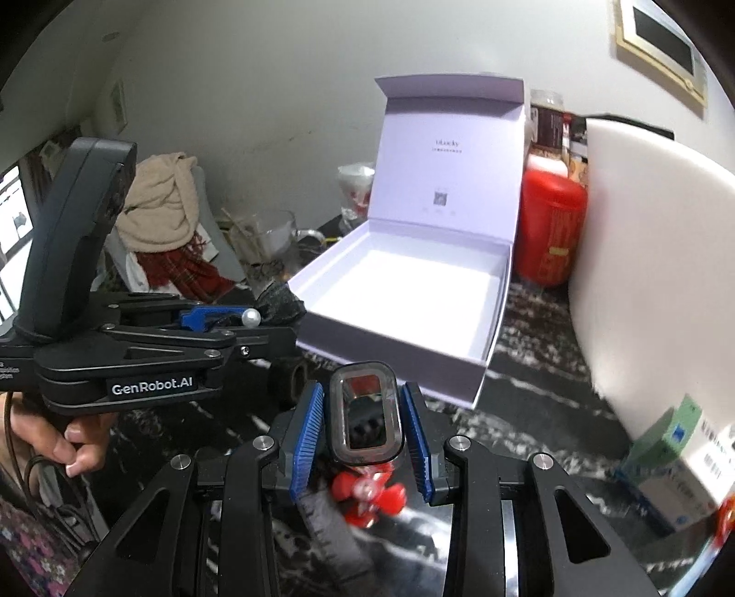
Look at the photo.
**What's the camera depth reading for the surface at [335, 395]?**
About 11.4 cm

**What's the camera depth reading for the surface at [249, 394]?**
About 26.4 cm

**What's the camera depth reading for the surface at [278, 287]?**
About 16.9 cm

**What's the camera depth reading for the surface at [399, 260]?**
About 42.8 cm

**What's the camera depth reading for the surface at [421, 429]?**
About 8.0 cm

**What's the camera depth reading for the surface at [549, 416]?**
About 20.7 cm

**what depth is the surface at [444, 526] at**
About 15.5 cm

